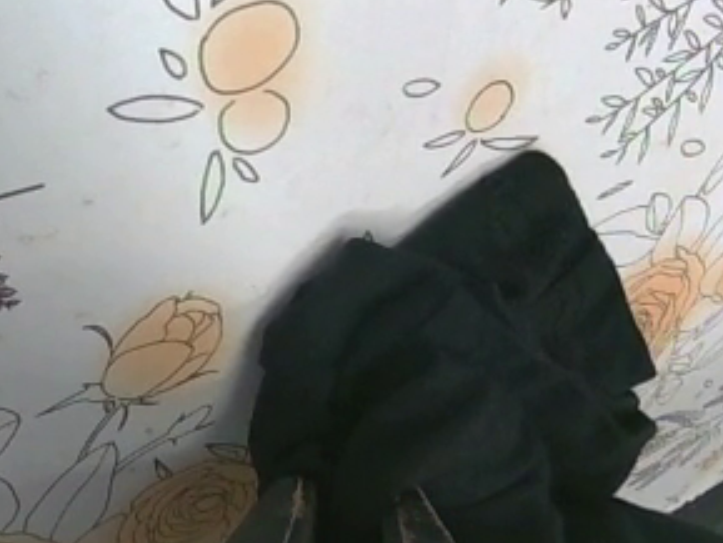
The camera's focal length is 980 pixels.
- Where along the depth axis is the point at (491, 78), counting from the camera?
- 0.141 m
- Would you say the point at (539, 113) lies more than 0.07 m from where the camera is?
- yep
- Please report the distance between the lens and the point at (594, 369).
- 0.174 m
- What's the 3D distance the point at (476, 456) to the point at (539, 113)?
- 0.052 m
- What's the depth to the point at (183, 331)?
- 0.135 m
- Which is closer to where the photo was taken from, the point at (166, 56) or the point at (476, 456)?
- the point at (166, 56)
